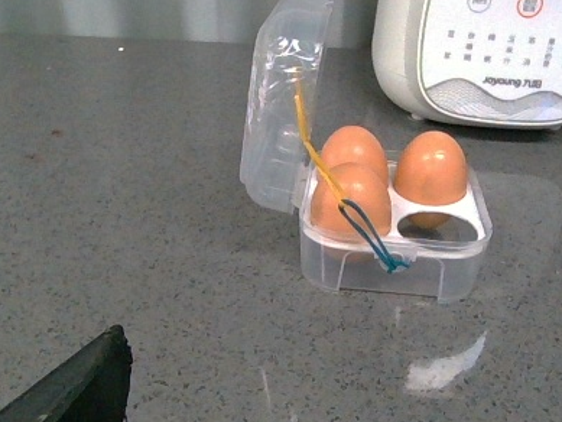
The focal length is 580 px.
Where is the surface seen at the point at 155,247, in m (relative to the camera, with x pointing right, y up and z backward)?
(-0.073, -0.022, -0.339)

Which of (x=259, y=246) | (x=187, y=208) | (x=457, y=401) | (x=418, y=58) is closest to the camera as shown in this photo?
(x=457, y=401)

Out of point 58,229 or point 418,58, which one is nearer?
point 58,229

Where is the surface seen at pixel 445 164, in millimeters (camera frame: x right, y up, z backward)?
(92, 26, -318)

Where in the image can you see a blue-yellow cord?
(347, 211)

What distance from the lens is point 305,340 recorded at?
275 millimetres

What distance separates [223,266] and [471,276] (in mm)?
135

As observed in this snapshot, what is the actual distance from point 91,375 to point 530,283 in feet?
0.939

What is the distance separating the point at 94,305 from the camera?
294mm

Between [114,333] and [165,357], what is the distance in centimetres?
17.5

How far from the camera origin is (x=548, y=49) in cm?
42.9

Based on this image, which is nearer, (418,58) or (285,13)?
(285,13)

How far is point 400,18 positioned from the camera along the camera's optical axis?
1.525 feet

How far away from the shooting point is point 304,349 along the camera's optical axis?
0.886 feet

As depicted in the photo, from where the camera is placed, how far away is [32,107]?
529 millimetres

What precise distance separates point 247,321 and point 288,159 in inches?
3.23

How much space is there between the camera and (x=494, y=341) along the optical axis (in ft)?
0.905

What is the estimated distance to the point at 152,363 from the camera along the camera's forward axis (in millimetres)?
261
